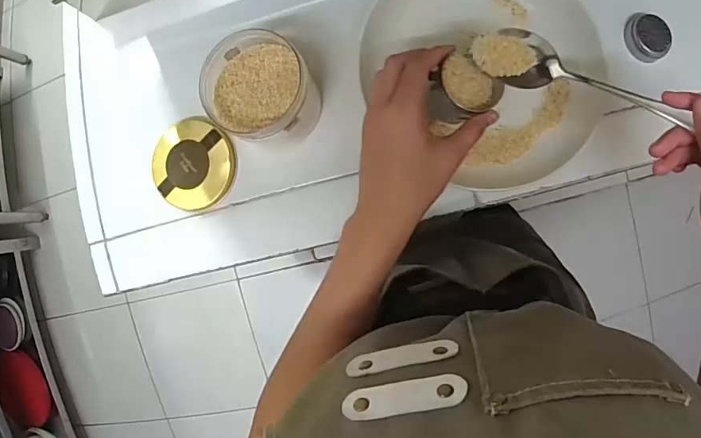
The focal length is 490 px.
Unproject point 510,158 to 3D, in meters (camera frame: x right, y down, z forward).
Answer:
(0.150, -0.057, 0.439)

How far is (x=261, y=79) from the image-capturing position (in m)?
0.40

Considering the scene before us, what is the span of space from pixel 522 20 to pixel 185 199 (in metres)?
0.38

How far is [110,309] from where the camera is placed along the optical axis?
1.42 m

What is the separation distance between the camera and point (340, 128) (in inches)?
18.11

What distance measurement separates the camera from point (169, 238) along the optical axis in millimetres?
490

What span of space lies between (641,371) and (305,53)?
1.324 ft

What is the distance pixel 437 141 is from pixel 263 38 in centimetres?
18.2

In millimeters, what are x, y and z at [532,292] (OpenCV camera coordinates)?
(166, 69, 425)

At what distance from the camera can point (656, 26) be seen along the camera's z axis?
0.40 meters

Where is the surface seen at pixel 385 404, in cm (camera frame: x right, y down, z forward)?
(1.6, 9.4, 23.4)

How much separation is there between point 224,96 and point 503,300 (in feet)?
1.01

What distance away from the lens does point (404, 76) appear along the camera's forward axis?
1.098 ft

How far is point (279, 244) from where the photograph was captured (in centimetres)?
47.8

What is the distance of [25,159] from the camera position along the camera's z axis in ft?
4.73

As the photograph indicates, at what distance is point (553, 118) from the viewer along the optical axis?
17.02 inches
